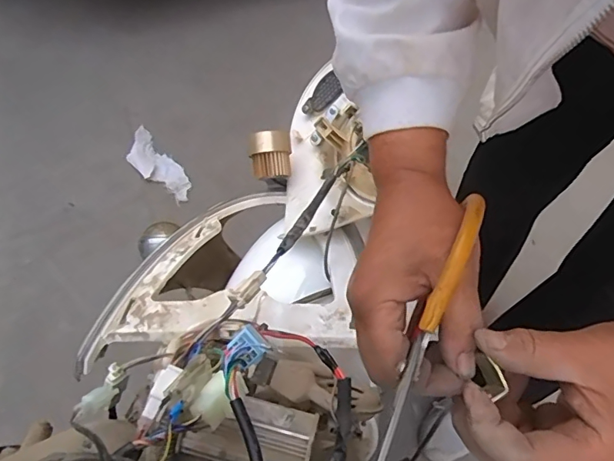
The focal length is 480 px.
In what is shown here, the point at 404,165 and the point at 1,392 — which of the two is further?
the point at 1,392

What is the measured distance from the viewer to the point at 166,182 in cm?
126.4

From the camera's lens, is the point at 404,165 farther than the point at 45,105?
No

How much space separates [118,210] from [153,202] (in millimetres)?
89

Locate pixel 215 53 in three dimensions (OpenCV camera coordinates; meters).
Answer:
(-0.291, -0.562, 1.501)

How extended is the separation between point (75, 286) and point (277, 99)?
31.91 inches

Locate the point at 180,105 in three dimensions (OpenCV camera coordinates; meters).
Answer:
(-0.395, -0.393, 1.486)

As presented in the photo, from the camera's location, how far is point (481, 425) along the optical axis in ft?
0.766

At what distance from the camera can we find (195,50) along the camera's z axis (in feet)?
4.882

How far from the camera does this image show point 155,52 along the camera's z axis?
1.465 m

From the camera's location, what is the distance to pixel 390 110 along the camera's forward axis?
29.3 centimetres

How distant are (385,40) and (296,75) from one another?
52.48 inches

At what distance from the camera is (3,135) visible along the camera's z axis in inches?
55.49

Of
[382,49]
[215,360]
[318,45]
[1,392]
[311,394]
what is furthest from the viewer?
[318,45]

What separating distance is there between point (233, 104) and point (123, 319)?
1.167m

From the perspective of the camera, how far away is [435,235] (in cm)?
26.2

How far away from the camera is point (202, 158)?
131.8 centimetres

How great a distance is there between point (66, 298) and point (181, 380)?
0.957m

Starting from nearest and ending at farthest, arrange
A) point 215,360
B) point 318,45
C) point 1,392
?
point 215,360
point 1,392
point 318,45

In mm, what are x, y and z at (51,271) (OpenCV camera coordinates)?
(-601, 95, 1136)

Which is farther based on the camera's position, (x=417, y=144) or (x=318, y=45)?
(x=318, y=45)

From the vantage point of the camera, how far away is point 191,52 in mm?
1477

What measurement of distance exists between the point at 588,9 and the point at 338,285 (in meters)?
0.330
